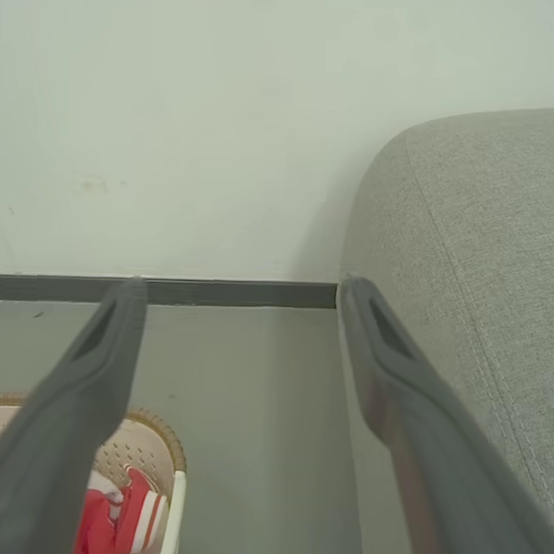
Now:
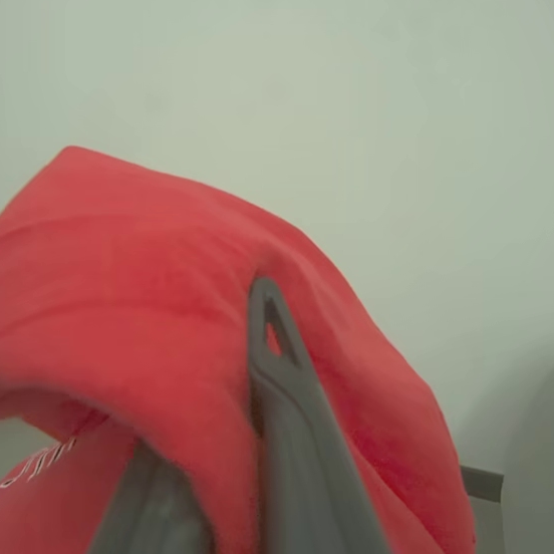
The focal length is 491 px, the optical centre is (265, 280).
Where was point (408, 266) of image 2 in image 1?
[224, 79]
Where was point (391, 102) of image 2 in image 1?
out of view
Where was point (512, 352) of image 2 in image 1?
[335, 161]
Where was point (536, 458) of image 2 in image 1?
[356, 248]
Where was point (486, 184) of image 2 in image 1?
out of view
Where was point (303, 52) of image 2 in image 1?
out of view
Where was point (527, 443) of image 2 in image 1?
[351, 240]
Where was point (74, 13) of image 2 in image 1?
out of view
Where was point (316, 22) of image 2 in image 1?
out of view
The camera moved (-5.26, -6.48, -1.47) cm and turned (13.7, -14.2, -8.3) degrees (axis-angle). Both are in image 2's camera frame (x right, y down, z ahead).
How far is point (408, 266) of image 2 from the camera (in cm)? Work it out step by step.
In image 1: (224, 79)
Lens distortion: small
Corrected for the turn = (224, 79) rotated by (-13.7, 14.2, 8.3) degrees = (365, 209)
Disparity in y = 209 − 266 = -57 px
Pixels from centre = 209 − 280 = -71 px
Depth = (focal length × move down − pixels from centre × move ahead) / disparity = (491 × (-6.48) − (-71) × (-1.47)) / (-57) = (-3181.68 − 104.37) / (-57) = -3286.05 / (-57) = 57.7 cm
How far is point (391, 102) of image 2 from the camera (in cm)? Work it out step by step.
In image 1: out of view, so can't triangulate
Depth ≈ 49.9 cm
